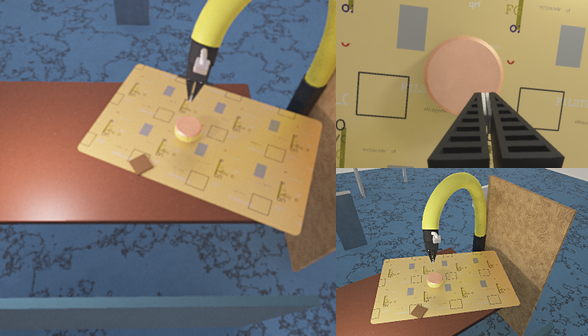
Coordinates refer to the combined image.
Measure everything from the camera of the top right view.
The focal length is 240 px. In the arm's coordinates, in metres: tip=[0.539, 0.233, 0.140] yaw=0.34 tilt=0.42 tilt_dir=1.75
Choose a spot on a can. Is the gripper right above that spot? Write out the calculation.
Can: at (462, 72)
Spot straight below the gripper: (469, 77)
Offset right in the image ≈ -0.008 m
Offset up in the image ≈ 0.006 m
Image right, in the arm's axes = (cos(yaw), sin(yaw)) = (cos(0.34), sin(0.34)) = (0.943, 0.333)
Image up, in the arm's axes = (-sin(yaw), cos(yaw)) = (-0.333, 0.943)
Move = offset right × image right + offset up × image up = -0.008 × (0.943, 0.333) + 0.006 × (-0.333, 0.943) = (-0.010, 0.003) m
New position = tip + move = (0.539, 0.233) + (-0.010, 0.003) = (0.529, 0.236) m
Distance to move = √((-0.010)² + 0.003²) = 0.010 m
Lined up (within 0.02 m)? 0.010 < 0.02, so yes
